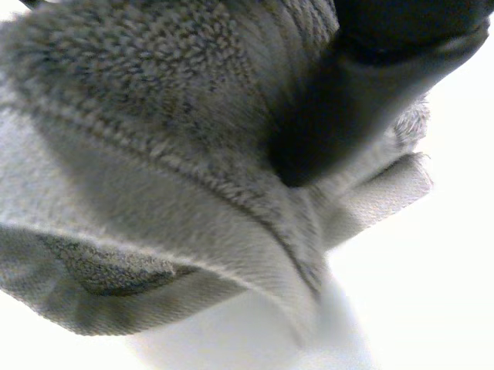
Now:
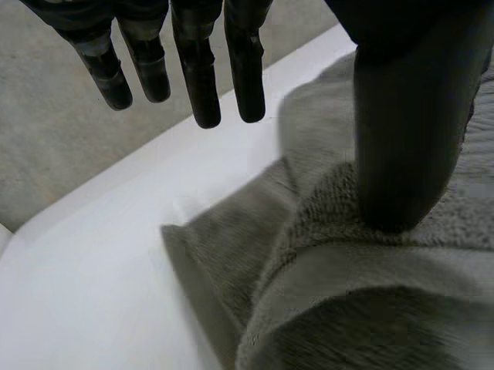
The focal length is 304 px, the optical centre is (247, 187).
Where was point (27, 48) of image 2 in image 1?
out of view
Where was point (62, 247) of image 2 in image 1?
out of view
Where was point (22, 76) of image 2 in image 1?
out of view
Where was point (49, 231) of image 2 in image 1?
out of view
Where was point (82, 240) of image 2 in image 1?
out of view
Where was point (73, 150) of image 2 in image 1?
out of view
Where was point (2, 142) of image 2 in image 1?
out of view
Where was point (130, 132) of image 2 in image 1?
out of view
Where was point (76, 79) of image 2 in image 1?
out of view
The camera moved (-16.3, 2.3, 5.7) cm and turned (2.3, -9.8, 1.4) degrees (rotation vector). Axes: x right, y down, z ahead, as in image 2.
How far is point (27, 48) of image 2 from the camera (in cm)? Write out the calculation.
In image 1: out of view, so can't triangulate
Depth ≈ 46.7 cm
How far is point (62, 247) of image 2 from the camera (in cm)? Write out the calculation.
In image 1: out of view, so can't triangulate
Depth ≈ 38.5 cm
